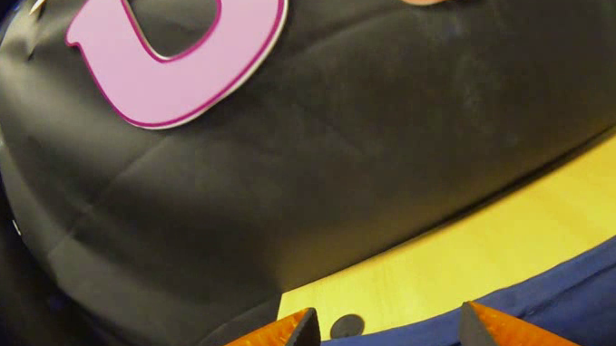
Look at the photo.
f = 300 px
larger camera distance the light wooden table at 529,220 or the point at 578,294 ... The light wooden table at 529,220.
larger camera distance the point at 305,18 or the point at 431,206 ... The point at 431,206.
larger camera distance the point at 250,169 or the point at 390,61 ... The point at 250,169.
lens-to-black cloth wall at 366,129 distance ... 32.1 cm.
